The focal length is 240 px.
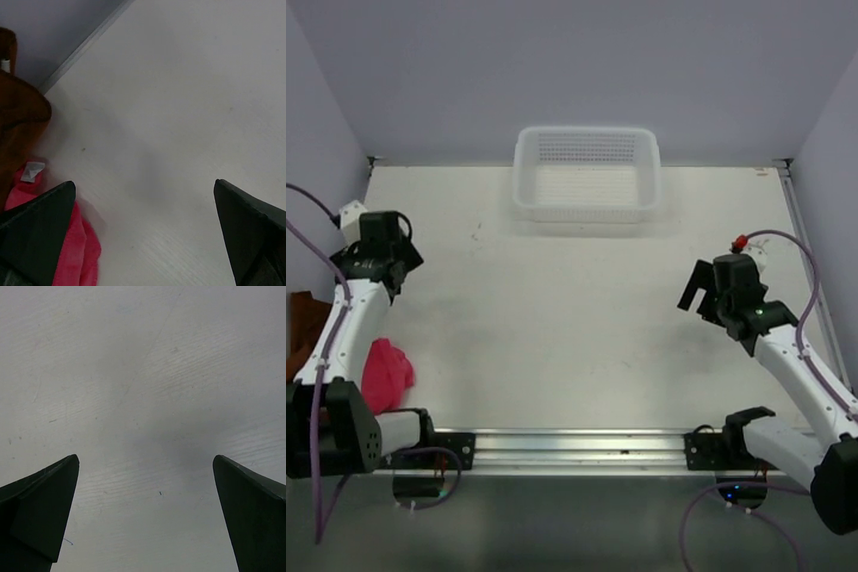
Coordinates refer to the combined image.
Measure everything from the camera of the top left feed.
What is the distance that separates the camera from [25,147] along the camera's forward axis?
0.239m

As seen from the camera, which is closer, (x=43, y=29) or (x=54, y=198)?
(x=54, y=198)

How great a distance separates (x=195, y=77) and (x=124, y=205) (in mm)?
177

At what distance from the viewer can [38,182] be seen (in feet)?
0.891

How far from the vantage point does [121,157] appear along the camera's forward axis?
29.1cm

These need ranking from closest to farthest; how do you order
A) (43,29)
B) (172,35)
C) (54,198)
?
1. (54,198)
2. (43,29)
3. (172,35)

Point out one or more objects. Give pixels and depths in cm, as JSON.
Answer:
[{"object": "pink towel", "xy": [78, 253], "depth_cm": 24.4}]

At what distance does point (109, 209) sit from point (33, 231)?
7.67 inches

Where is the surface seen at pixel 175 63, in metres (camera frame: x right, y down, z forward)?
(0.040, -0.098, 0.291)

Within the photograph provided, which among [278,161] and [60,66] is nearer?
[278,161]

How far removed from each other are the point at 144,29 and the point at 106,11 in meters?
0.060

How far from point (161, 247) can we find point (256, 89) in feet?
0.733

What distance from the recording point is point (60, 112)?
299mm

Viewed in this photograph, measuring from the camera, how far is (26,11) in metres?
0.241

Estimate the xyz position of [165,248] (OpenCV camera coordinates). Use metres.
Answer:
(0.027, 0.126, 0.282)

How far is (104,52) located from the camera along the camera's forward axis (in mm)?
298

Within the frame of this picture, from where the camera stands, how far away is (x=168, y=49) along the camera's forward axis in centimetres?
29.2

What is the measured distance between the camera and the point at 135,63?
0.966 ft
